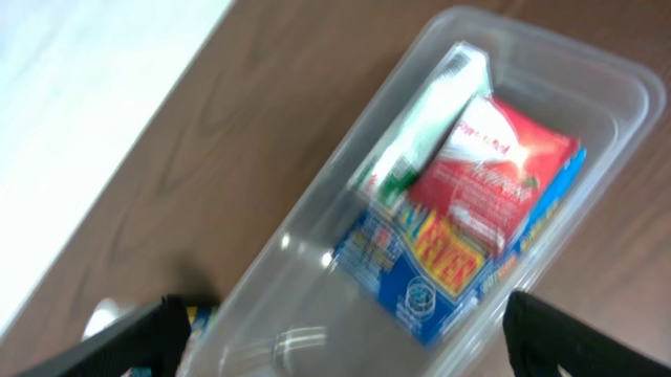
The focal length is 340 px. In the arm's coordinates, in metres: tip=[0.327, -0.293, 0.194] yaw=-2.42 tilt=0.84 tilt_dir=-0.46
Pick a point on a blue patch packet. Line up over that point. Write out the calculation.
Blue patch packet: pixel (430, 275)
Where the gripper would land: (427, 302)
Offset right in the image: about 0.004 m
Offset up in the image: about 0.018 m
Image right, in the arm's axes = (cos(yaw), sin(yaw)) = (cos(-2.42), sin(-2.42)) = (-0.751, -0.661)
Image up, in the arm's axes = (-sin(yaw), cos(yaw)) = (0.661, -0.751)
Move = offset right * image right + offset up * image up = 0.004 * (-0.751, -0.661) + 0.018 * (0.661, -0.751) = (0.009, -0.016) m
Goal = tip + move = (0.327, -0.293) + (0.009, -0.016) = (0.336, -0.309) m
Distance to move = sqrt(0.009^2 + (-0.016)^2) = 0.018 m
Lined up before moving (within 0.02 m)? 0.018 < 0.02, so yes
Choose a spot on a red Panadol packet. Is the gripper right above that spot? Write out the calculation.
Red Panadol packet: pixel (490, 173)
Where the gripper would land: (427, 302)
Offset right in the image: about 0.050 m
Offset up in the image: about 0.078 m
Image right, in the arm's axes = (cos(yaw), sin(yaw)) = (cos(-2.42), sin(-2.42)) = (-0.751, -0.661)
Image up, in the arm's axes = (-sin(yaw), cos(yaw)) = (0.661, -0.751)
Move = offset right * image right + offset up * image up = 0.050 * (-0.751, -0.661) + 0.078 * (0.661, -0.751) = (0.014, -0.092) m
Goal = tip + move = (0.327, -0.293) + (0.014, -0.092) = (0.341, -0.385) m
Distance to move = sqrt(0.014^2 + (-0.092)^2) = 0.093 m
Lined up (within 0.02 m)? 0.093 >= 0.02, so no
